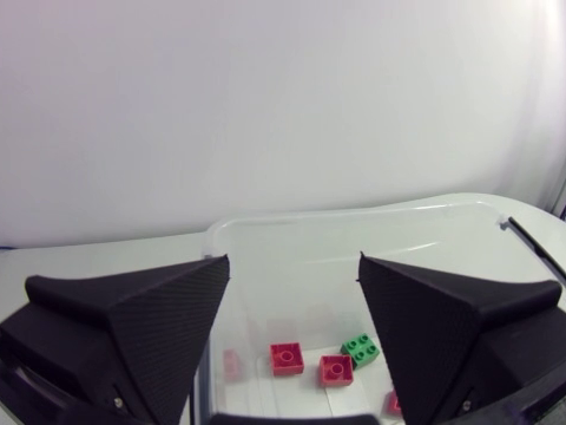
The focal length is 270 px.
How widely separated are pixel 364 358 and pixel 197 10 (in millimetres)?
465

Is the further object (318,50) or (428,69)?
(428,69)

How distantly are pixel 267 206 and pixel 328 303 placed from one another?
262mm

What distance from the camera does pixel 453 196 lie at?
0.583 m

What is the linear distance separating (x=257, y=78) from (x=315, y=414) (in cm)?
42.2

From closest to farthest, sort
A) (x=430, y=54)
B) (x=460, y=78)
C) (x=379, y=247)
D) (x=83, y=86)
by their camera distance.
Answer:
(x=379, y=247) → (x=83, y=86) → (x=430, y=54) → (x=460, y=78)

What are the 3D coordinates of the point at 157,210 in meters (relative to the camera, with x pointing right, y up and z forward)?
(-0.211, 0.000, 0.415)

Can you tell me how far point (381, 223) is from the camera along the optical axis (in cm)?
20.8

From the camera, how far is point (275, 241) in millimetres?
194

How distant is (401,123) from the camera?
45.6cm

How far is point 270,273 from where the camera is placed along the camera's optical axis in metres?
0.207

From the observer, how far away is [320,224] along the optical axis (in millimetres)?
197

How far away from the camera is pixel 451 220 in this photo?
22.3 cm

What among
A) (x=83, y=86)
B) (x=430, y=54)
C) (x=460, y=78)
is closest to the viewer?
(x=83, y=86)

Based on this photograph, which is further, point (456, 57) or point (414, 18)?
point (456, 57)

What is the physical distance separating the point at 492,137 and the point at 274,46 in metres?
0.657

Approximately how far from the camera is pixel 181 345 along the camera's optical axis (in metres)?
0.069

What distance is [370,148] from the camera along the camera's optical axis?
0.468 m

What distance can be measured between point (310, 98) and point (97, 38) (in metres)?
0.334

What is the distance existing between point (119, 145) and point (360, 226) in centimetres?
34.8

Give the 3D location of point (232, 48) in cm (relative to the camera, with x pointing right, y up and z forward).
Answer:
(-7.0, 22.0, 30.9)

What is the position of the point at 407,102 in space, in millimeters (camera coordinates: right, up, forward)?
(235, 205, 434)

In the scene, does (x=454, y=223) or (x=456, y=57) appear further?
(x=456, y=57)
